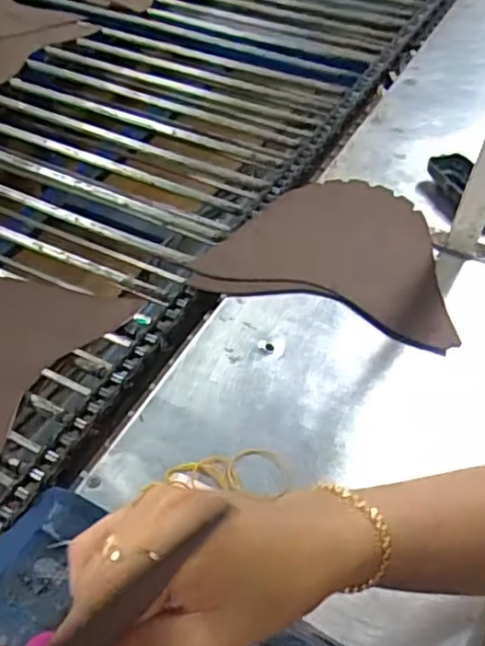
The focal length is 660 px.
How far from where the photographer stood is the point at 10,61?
1020 mm

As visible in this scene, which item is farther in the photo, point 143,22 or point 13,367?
point 143,22

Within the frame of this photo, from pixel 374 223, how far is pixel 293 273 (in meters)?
0.114

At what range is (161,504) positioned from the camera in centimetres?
24.9

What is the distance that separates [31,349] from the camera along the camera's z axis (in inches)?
24.27

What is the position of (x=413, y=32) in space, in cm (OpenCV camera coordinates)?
(28.7, -48.8, 113.9)

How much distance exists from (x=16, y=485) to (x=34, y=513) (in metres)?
0.048

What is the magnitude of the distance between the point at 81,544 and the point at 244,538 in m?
0.076

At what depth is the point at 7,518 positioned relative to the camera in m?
0.488

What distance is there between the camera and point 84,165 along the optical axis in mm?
826

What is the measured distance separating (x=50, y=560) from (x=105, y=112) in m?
0.672

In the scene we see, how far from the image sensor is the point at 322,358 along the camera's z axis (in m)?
0.585

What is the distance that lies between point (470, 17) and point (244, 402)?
94.3 cm

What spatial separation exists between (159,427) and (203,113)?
1.728ft

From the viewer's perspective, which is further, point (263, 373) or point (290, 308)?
point (290, 308)

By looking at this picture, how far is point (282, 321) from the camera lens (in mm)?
625

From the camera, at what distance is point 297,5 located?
1.381 metres

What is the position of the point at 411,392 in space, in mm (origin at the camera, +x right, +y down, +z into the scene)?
(179, 74, 713)

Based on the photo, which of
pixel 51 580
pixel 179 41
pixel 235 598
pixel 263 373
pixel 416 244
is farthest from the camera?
pixel 179 41

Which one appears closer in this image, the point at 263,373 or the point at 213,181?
the point at 263,373

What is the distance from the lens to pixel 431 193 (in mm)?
779

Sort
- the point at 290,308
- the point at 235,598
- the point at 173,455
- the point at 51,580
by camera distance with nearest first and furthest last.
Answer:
the point at 235,598
the point at 51,580
the point at 173,455
the point at 290,308

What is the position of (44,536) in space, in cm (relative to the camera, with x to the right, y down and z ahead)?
(-13.9, 15.0, 45.1)
